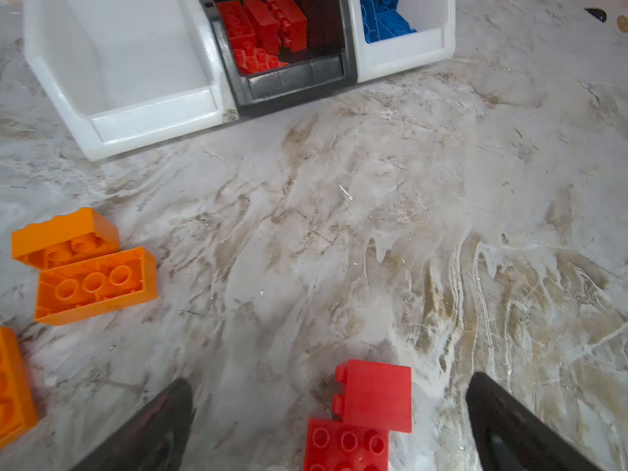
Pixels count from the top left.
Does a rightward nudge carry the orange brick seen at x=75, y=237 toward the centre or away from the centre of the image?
Toward the centre.
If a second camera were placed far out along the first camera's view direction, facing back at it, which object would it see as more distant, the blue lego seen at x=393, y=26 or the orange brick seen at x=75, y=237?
The orange brick.
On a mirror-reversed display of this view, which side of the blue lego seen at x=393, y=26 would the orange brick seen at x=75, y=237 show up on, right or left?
Right.
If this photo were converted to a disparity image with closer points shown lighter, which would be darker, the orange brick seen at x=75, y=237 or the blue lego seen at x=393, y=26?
The blue lego.
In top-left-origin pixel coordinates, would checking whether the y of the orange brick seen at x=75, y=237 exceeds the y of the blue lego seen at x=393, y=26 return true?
Yes.
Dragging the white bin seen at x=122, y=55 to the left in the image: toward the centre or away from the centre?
Away from the centre.
